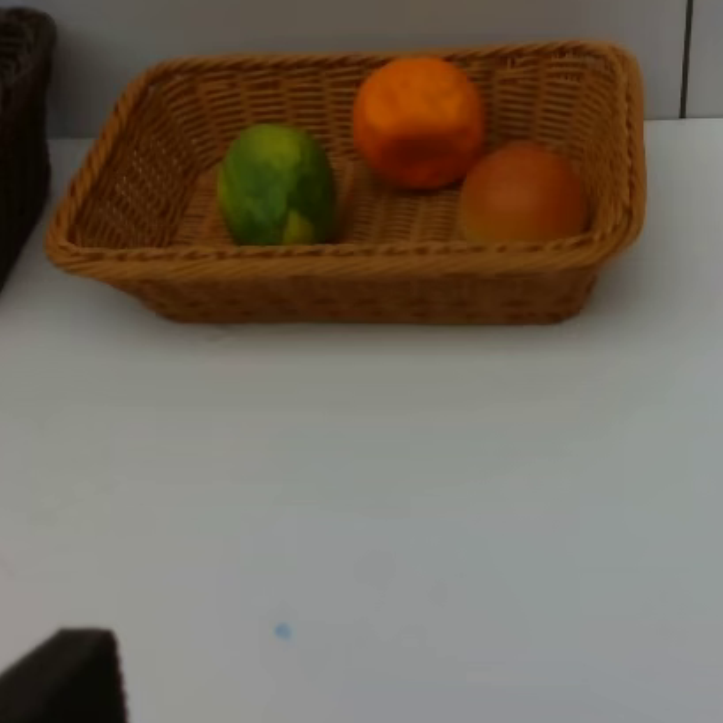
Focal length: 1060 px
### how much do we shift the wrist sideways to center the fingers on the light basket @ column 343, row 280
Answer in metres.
0.060 metres left

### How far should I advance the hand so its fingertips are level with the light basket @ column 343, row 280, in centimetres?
roughly 38.0 centimetres

